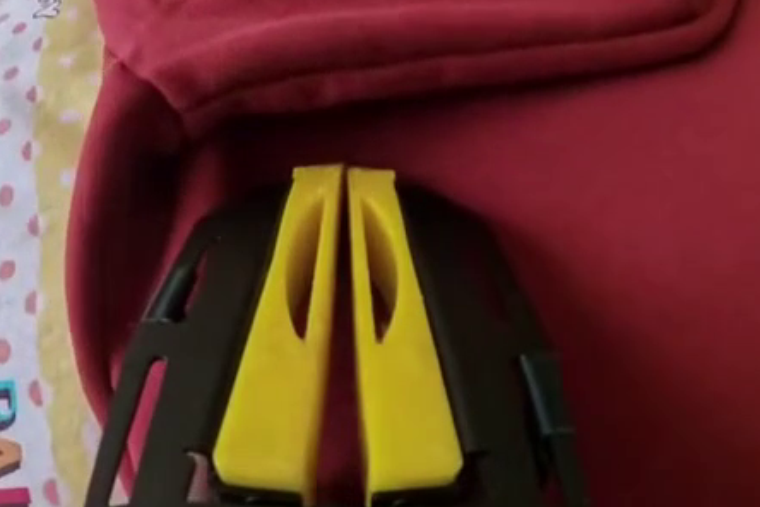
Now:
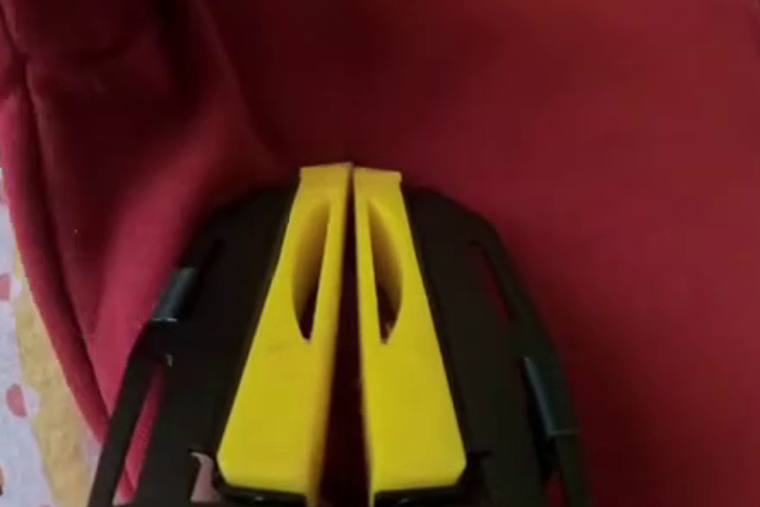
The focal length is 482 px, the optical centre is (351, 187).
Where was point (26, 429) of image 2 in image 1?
[42, 415]
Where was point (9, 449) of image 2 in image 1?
[28, 432]
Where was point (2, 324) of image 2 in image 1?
[29, 332]
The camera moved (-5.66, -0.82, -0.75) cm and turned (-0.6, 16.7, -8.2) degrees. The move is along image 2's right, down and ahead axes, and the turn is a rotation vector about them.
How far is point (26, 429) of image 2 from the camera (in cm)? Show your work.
In image 1: (42, 415)
Lens distortion: too large to triangulate
Depth by eye ~ 9.9 cm
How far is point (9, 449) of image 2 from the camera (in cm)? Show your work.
In image 1: (28, 432)
Lens distortion: too large to triangulate
Depth by eye ~ 9.5 cm
